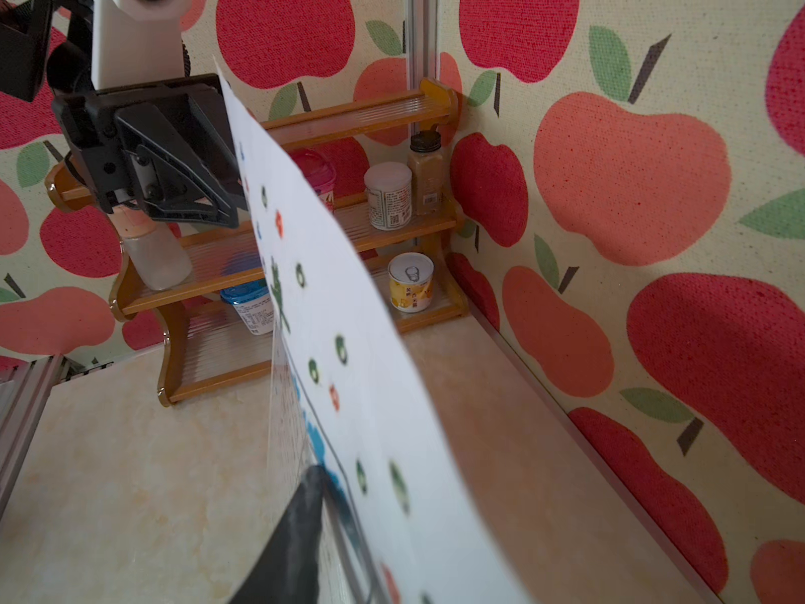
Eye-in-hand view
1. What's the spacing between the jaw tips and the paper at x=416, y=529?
Distance is 41 millimeters.
